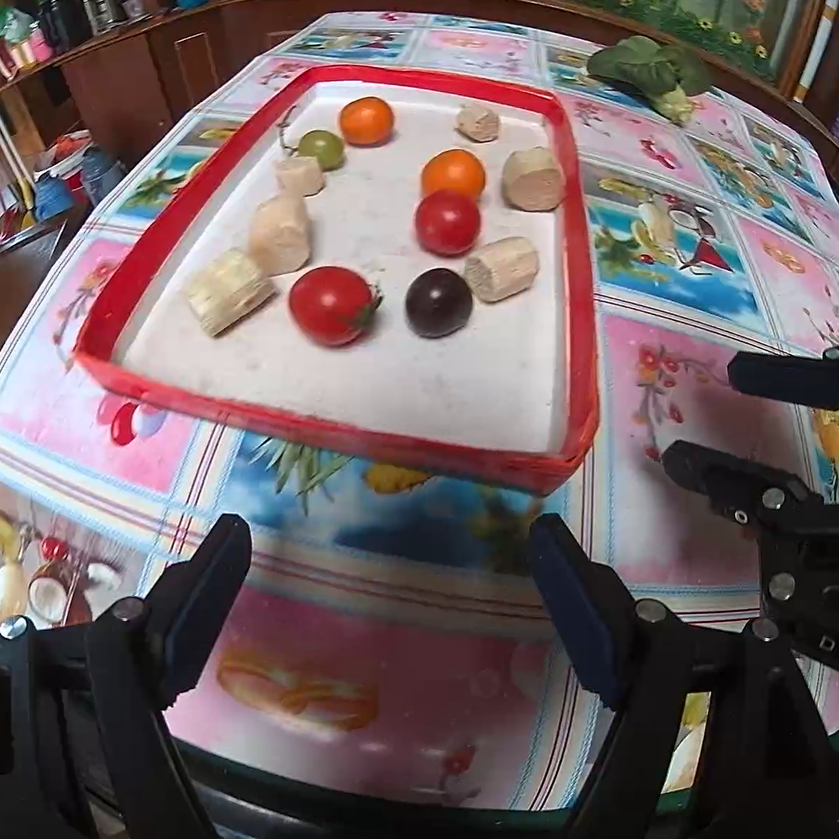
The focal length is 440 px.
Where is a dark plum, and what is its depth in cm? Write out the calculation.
Pixel: (438, 303)
Edges: (439, 268), (439, 338)
Size in the image = 338 - 268 = 70 px
Real size ≈ 2.7 cm
Distance = focal length · real size / size in the image = 440 · 2.7 / 70 = 17.0 cm
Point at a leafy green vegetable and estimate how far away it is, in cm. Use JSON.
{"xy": [652, 71], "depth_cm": 29.2}
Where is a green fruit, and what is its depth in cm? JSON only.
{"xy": [320, 148], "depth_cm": 22.4}
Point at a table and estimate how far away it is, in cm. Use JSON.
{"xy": [680, 253], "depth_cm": 21.4}
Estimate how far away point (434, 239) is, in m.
0.186
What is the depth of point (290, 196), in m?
0.184
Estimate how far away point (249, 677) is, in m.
0.118
